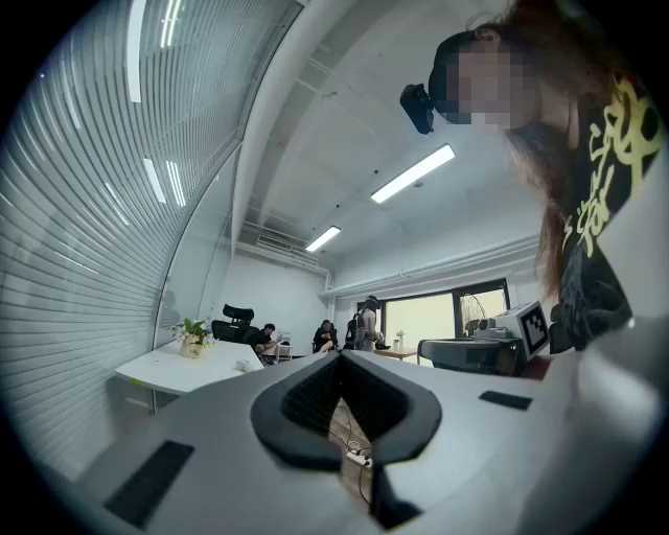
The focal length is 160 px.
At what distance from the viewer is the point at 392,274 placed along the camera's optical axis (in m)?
2.623

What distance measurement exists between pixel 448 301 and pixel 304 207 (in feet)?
10.441

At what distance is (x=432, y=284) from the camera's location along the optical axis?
8.139 ft

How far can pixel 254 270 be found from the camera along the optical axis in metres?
3.660

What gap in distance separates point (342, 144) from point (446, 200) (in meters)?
1.960

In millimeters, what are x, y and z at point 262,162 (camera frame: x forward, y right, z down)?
(2139, -1153, -1722)

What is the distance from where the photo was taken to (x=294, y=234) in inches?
157.33

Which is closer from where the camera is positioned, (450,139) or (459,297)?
(450,139)

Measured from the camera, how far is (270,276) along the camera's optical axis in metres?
3.856

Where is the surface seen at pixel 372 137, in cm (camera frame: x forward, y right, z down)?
(166.9, 49.3, -170.8)

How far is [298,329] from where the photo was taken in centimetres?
391.5

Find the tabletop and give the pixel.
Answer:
(171, 371)

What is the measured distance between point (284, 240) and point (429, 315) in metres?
3.696

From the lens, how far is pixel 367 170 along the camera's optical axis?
2.175 metres

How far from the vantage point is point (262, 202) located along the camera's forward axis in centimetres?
297.6

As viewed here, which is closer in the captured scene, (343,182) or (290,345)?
(343,182)

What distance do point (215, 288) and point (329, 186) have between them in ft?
8.568

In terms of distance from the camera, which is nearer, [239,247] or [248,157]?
[248,157]
